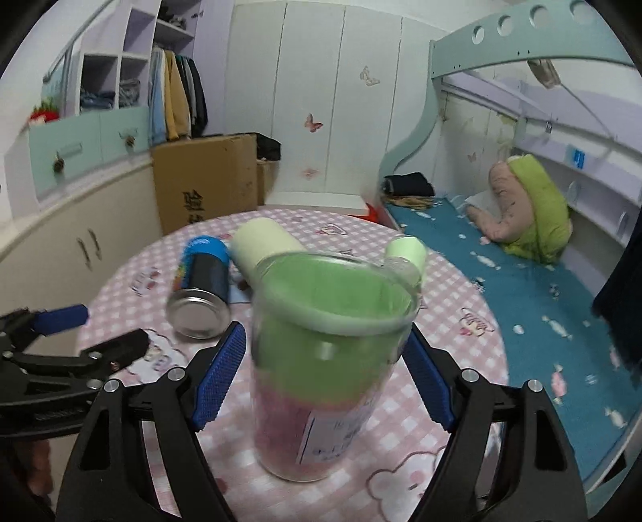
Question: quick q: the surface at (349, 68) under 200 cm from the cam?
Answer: Yes.

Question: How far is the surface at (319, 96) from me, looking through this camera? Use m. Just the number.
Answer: 1.359

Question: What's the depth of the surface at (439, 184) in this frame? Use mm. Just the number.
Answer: 1664

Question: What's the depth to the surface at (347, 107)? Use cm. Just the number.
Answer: 140.2

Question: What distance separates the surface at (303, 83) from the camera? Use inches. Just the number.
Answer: 51.5

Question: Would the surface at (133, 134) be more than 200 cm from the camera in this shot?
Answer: No.

